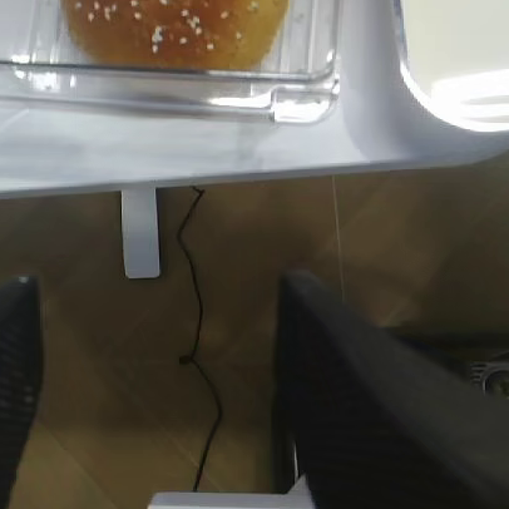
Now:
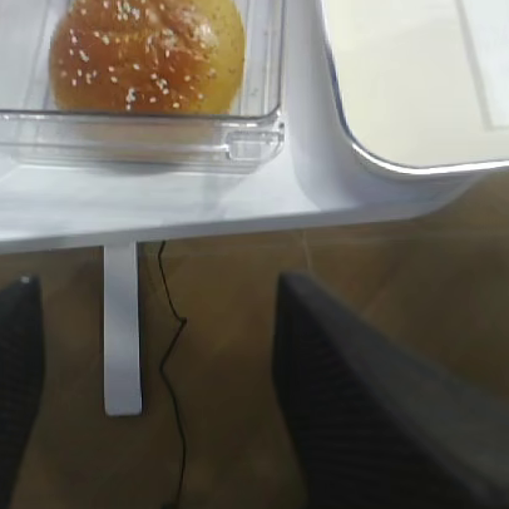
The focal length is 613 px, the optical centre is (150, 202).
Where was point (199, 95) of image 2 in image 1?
[238, 35]
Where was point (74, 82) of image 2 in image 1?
[90, 16]
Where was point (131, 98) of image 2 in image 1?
[157, 38]
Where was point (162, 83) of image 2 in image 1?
[194, 21]
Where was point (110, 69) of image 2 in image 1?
[133, 3]
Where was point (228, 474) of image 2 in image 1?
[242, 331]
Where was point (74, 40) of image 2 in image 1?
out of view
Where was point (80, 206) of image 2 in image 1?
[102, 153]
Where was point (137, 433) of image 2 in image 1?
[156, 295]
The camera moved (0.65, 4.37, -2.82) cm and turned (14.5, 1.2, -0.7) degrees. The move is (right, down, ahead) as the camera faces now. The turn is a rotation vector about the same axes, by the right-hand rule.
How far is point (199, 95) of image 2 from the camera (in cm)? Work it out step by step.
Match in image 1: (238, 35)
Lens distortion: small
Without the rotation = (238, 35) rotated by (-14.5, -1.2, 0.7) degrees = (223, 195)
Disparity in y = 195 - 95 = 100 px
Pixels from centre = 195 - 202 = -7 px
Depth = (focal length * move down - pixels from centre * move ahead) / disparity = (613 * 4.37 - (-7) * (-2.82)) / 100 = (2678.81 - 19.74) / 100 = 2659.07 / 100 = 26.6 cm
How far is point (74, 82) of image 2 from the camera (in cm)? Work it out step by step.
Match in image 1: (90, 16)
Lens distortion: small
Without the rotation = (90, 16) rotated by (-14.5, -1.2, 0.7) degrees = (81, 176)
Disparity in y = 176 - 82 = 94 px
Pixels from centre = 176 - 202 = -26 px
Depth = (focal length * move down - pixels from centre * move ahead) / disparity = (613 * 4.37 - (-26) * (-2.82)) / 94 = (2678.81 - 73.32) / 94 = 2605.49 / 94 = 27.7 cm
